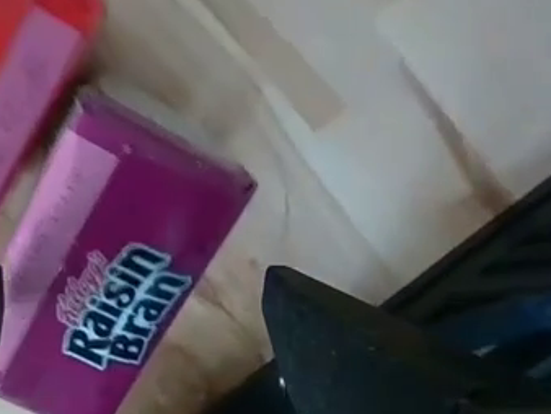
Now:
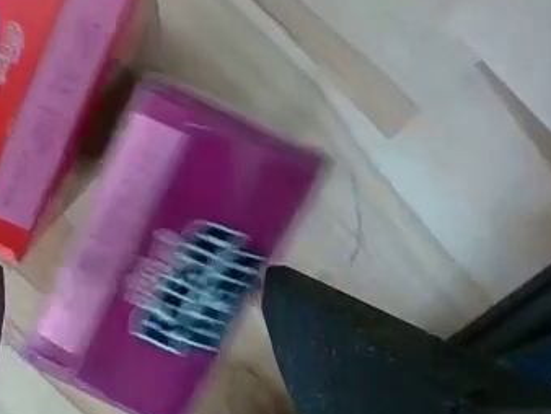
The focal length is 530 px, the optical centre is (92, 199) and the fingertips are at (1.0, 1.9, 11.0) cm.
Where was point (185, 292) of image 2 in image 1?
[116, 313]
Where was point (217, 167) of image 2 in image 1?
[150, 190]
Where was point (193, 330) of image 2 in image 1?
[122, 347]
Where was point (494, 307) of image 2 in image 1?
[405, 288]
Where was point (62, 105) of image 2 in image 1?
[5, 142]
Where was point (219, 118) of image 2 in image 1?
[154, 141]
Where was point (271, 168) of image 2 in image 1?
[203, 191]
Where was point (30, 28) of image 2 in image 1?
out of view
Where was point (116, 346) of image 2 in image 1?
[45, 363]
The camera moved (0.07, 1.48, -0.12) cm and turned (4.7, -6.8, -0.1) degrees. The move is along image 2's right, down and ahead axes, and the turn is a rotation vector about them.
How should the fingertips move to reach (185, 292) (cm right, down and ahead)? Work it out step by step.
Match in image 1: (116, 313)
Lens distortion: small
Corrected for the turn = (116, 313) rotated by (-4.7, 6.8, 0.1) degrees = (181, 361)
Parallax in y = 361 - 292 = 69 px
Pixels from centre = 361 - 199 = 162 px
Depth = (focal length * move down - pixels from centre * move ahead) / parallax = (530 * 1.48 - 162 * (-0.12)) / 69 = (784.4 - (-19.44)) / 69 = 803.84 / 69 = 11.6 cm
Right of the camera = (x - centre x) * depth / focal length = (185 - 92) * 11.6 / 530 = 2.0 cm
Down from the camera = (y - centre y) * depth / focal length = (292 - 199) * 11.6 / 530 = 2.0 cm
From the fingertips = (right, down, depth) - fingertips = (2.0, 2.0, 11.6) - (1.0, 1.9, 11.0) = (1.0, 0.1, 0.6) cm
Would closing now pinch that exact spot? maybe
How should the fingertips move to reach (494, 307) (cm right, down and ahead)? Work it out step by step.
Match in image 1: (405, 288)
Lens distortion: small
Corrected for the turn = (405, 288) rotated by (-4.7, 6.8, 0.1) degrees = (504, 344)
Parallax in y = 344 - 307 = 37 px
Pixels from centre = 344 - 199 = 145 px
Depth = (focal length * move down - pixels from centre * move ahead) / parallax = (530 * 1.48 - 145 * (-0.12)) / 37 = (784.4 - (-17.4)) / 37 = 801.8 / 37 = 21.7 cm
Right of the camera: about 16.7 cm
Down from the camera: about 4.4 cm
From the fingertips = (right, down, depth) - fingertips = (16.7, 4.4, 21.7) - (1.0, 1.9, 11.0) = (15.7, 2.5, 10.7) cm
Would closing now pinch that exact spot? no
